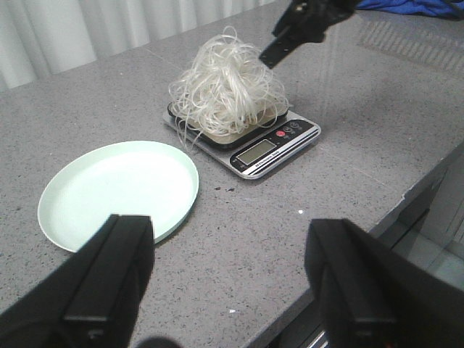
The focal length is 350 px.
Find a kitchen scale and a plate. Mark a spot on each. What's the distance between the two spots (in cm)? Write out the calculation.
Kitchen scale: pixel (251, 152), depth ≈ 45.9 cm
Plate: pixel (129, 177), depth ≈ 45.6 cm
Gap in the image plane ≈ 16.0 cm
Depth gap = 45.9 − 45.6 = 0.3 cm
Straight-line distance = √(gap in the image plane² + depth gap²) = √(16.0² + 0.3²) = 16.0 cm
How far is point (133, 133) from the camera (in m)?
0.545
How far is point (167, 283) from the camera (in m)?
0.345
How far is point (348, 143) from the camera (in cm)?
49.8
